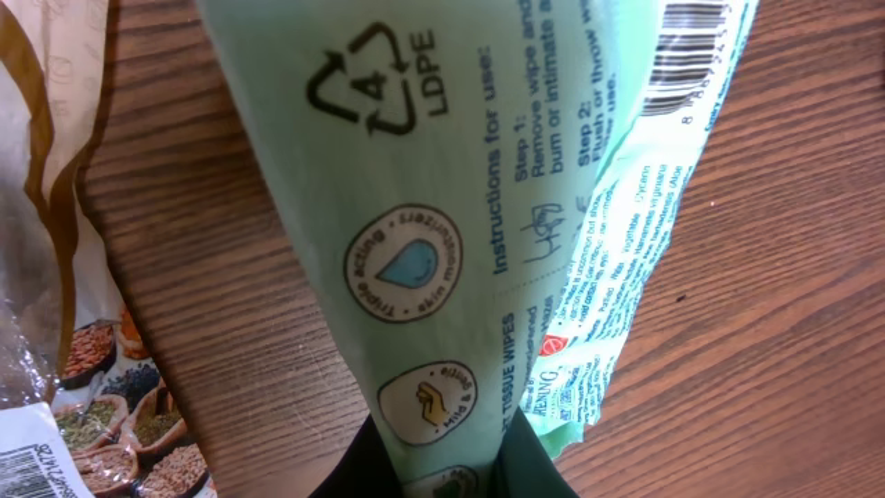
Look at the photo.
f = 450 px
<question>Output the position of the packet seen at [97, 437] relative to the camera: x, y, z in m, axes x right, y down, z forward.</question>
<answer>-0.085, 0.046, 0.109</answer>
